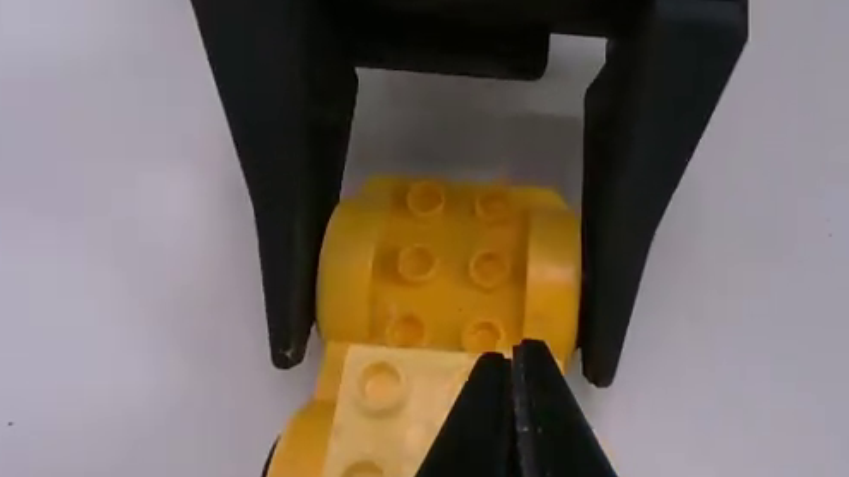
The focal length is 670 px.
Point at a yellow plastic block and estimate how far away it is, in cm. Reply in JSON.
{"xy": [433, 263], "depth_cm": 13.9}
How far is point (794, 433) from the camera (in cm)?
15.3
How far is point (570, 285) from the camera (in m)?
0.135
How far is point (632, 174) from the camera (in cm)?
13.0
